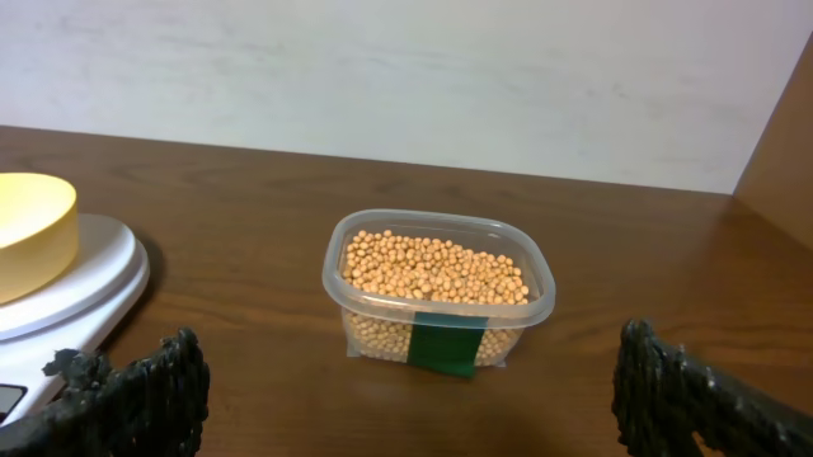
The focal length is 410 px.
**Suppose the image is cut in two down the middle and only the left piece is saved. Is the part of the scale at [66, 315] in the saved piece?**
yes

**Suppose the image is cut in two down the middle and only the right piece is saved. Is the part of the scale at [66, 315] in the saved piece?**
no

